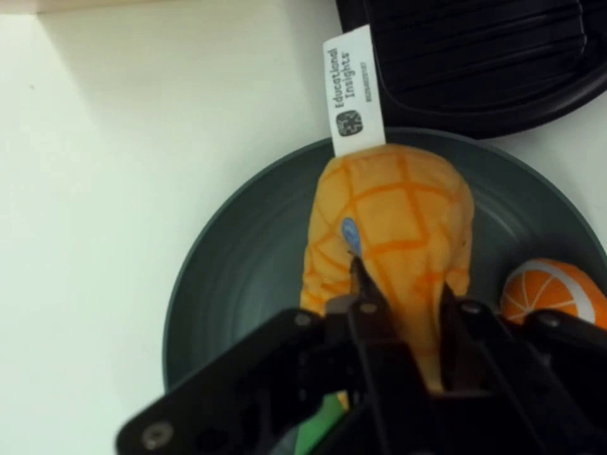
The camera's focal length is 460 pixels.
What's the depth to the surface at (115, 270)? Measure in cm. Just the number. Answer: 27.8
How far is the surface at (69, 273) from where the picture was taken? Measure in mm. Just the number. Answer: 278
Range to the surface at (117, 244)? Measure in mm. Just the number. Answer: 276
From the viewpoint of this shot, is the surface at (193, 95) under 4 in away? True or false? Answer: false
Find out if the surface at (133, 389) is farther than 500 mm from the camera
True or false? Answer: false
